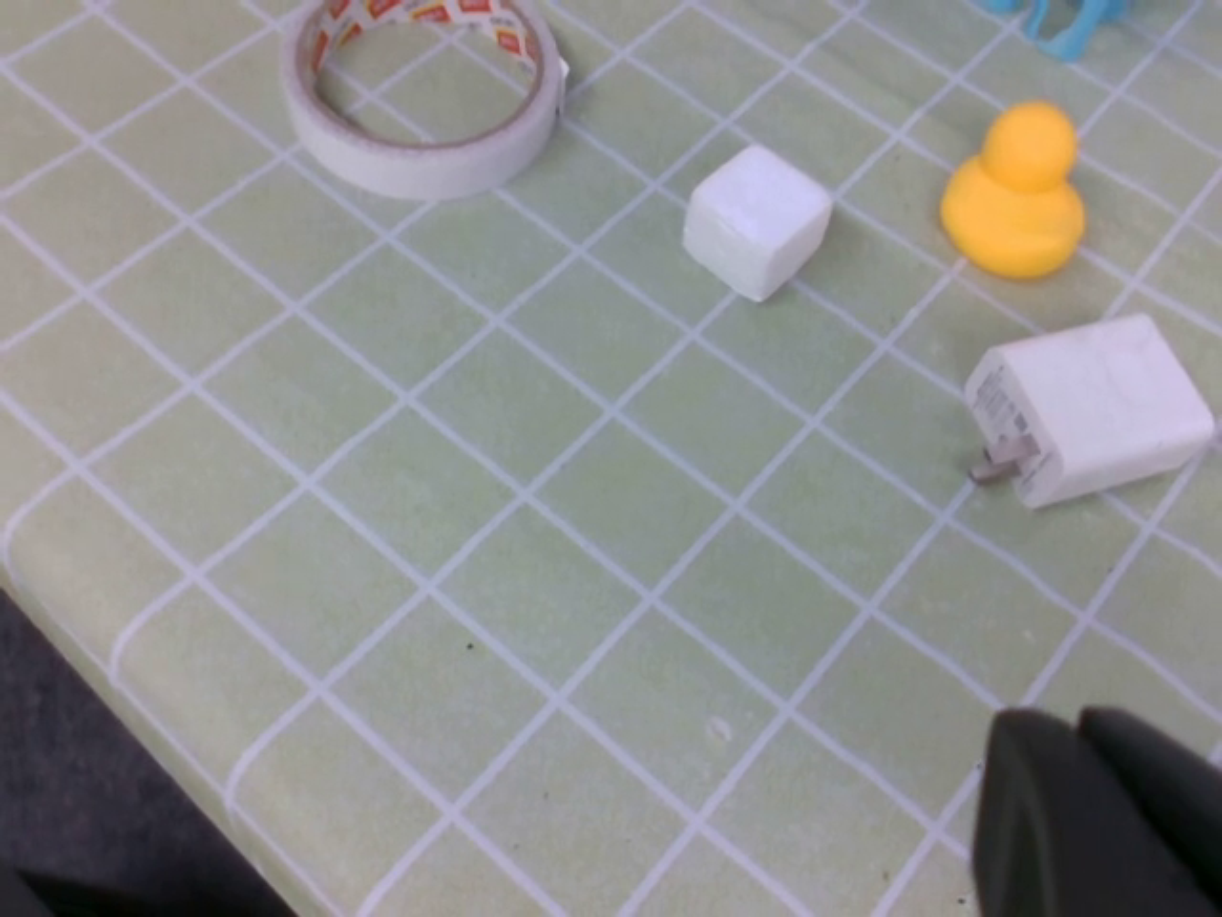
Tell me the width of the white cube in the real world.
A: 12 centimetres
B: 4 centimetres
C: 7 centimetres
D: 3 centimetres
Answer: B
If I'm looking through this camera, how far away is the white cube?
A: 37 centimetres
B: 20 centimetres
C: 67 centimetres
D: 122 centimetres
Answer: A
What's the distance from my viewpoint to the white plug?
A: 7 centimetres
B: 34 centimetres
C: 3 centimetres
D: 16 centimetres
Answer: B
